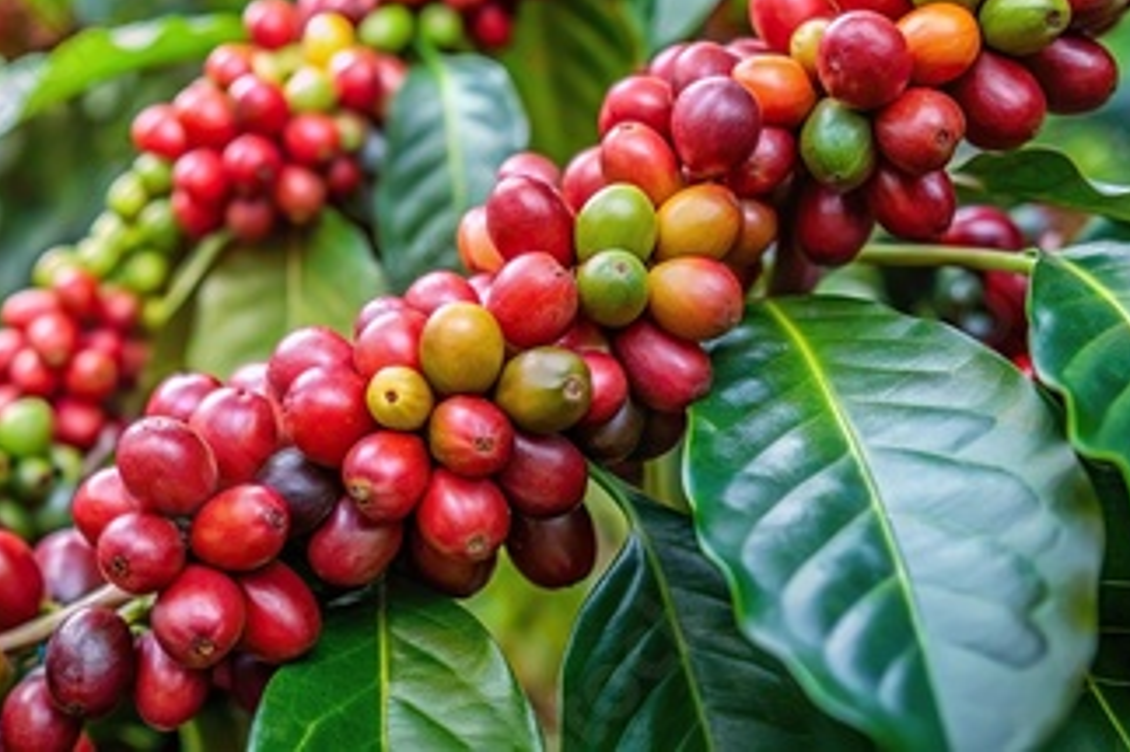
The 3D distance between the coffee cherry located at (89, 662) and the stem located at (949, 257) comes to 15.6 centimeters.
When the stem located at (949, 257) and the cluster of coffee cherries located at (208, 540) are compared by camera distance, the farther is the stem.
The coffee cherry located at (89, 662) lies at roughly 25.4 centimeters from the camera.
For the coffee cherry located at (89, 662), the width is 1.3 centimeters.
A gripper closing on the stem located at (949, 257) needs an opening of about 0.3 centimeters.
